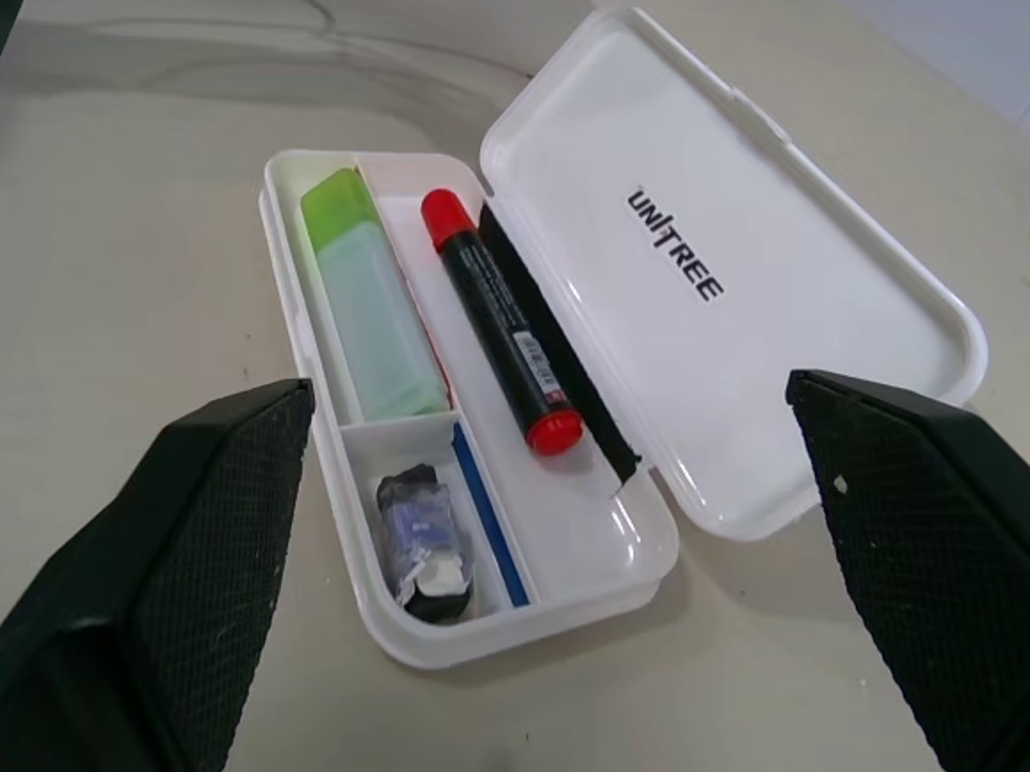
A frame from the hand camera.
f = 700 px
the red marker how wide
In centimeters, please. Digits only.
1.7

Depth estimate for the red marker, please. In centimeters, please. Digits only.
22.1

